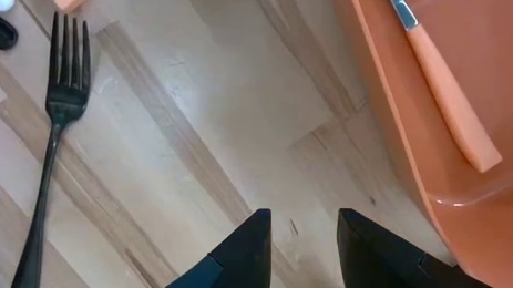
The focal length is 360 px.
Is it wrong to say the orange-handled fork at (435, 69) isn't to the right of the black fork at (52, 135)? yes
If this camera image were flipped horizontally twice, which side of the orange-handled fork at (435, 69) would the black fork at (52, 135) be on: left or right? left
